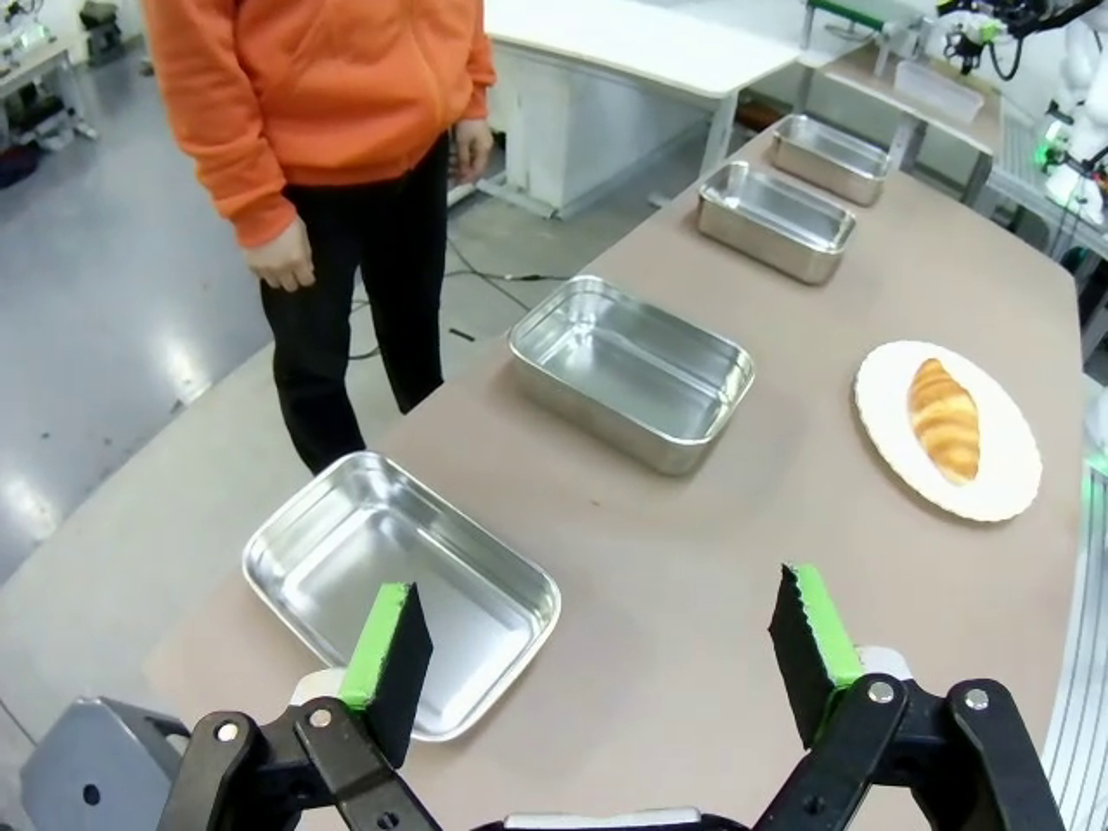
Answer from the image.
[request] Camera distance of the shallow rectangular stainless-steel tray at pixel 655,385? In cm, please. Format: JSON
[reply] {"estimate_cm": 54.4}
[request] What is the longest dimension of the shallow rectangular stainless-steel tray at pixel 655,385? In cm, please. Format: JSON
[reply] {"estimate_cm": 18.8}
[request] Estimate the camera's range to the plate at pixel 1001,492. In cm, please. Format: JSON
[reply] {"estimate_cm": 48.4}
